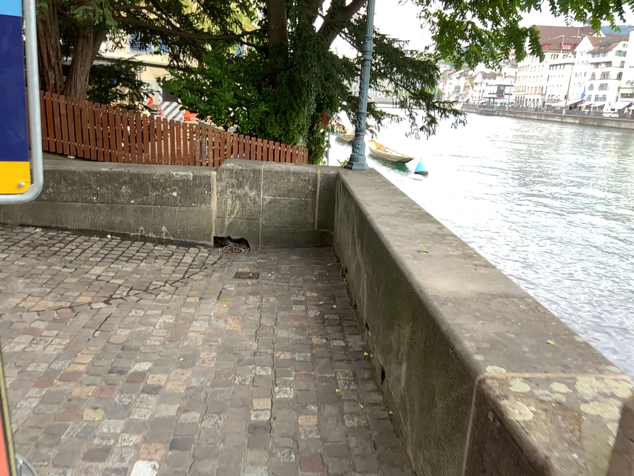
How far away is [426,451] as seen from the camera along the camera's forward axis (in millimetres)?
1832

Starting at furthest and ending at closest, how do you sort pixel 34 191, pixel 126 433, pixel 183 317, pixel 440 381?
1. pixel 183 317
2. pixel 126 433
3. pixel 440 381
4. pixel 34 191

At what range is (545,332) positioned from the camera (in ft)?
5.59

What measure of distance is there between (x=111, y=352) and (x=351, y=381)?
1.30 m

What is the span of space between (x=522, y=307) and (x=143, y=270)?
3189mm

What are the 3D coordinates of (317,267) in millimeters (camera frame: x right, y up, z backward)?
(47, -264, -4730)

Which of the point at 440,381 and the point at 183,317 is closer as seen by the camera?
the point at 440,381

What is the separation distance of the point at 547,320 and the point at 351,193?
246 cm

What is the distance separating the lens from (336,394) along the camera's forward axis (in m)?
2.59

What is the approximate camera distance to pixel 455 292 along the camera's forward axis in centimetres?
201

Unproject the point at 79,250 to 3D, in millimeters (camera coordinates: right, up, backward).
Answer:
(-2022, -106, -4594)

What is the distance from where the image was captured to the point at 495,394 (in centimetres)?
134

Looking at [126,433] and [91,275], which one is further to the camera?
[91,275]

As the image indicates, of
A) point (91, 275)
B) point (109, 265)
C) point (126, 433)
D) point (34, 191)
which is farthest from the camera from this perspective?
point (109, 265)

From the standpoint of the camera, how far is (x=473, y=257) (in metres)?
2.51

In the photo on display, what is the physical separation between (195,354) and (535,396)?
199cm

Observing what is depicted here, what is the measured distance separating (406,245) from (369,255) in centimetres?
58

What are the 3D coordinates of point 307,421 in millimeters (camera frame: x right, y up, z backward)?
(-21, -810, -2338)

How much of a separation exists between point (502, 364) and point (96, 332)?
2.41 metres

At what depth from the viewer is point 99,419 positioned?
2266mm

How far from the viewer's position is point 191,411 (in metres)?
2.35

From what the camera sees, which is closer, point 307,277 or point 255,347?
point 255,347

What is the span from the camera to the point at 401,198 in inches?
154
